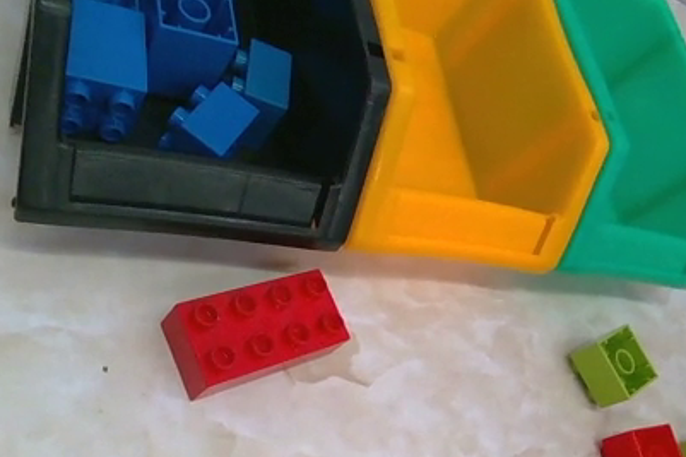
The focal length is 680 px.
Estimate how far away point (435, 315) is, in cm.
32.0
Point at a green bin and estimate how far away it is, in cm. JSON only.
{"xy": [652, 149], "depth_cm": 41.3}
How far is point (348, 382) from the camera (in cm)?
28.0
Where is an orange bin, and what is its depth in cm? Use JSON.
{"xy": [474, 113], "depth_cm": 37.3}
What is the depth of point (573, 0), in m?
0.394
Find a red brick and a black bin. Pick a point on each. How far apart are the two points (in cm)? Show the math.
Red brick: at (257, 332), depth ≈ 24.1 cm
Black bin: at (190, 197), depth ≈ 23.4 cm
Difference in the image plane ≈ 5.2 cm
Depth difference = 24.1 - 23.4 = 0.7 cm
Distance = √(difference in the image plane² + depth difference²) = √(5.2² + 0.7²) = 5.2 cm
